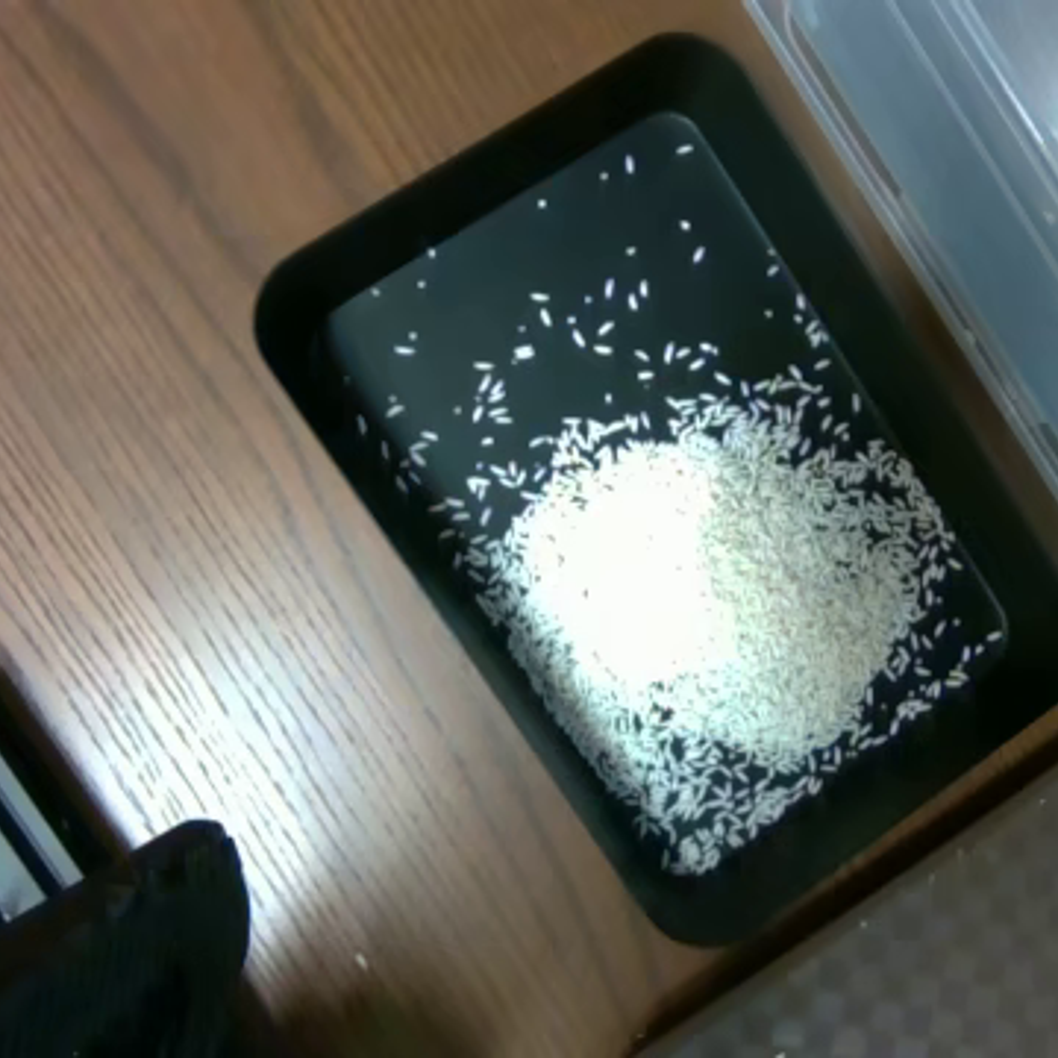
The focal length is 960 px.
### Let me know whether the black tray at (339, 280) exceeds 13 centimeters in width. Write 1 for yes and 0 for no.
1

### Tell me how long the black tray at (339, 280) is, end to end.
Around 28.9 centimeters.

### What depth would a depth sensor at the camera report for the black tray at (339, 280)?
Around 33.2 centimeters.

